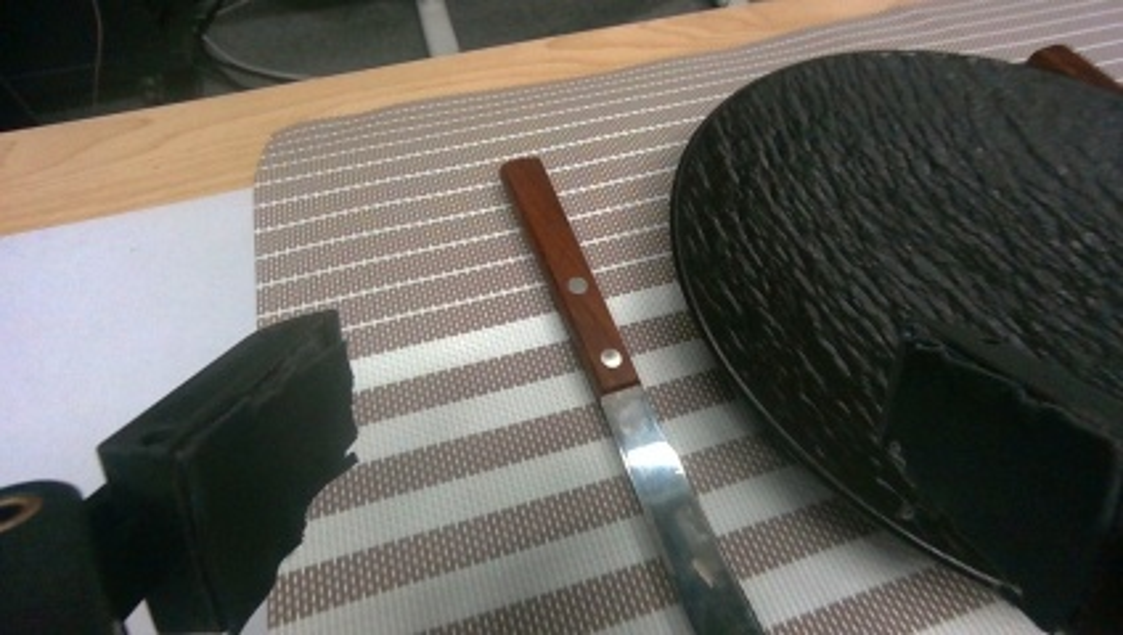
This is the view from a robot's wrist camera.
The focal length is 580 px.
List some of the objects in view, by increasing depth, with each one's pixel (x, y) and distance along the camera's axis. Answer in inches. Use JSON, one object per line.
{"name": "knife with wooden handle", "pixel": [713, 599], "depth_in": 5.3}
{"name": "striped placemat", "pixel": [488, 490], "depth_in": 6.0}
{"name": "white paper sheet", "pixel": [101, 318], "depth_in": 7.2}
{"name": "black round plate", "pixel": [825, 207], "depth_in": 7.7}

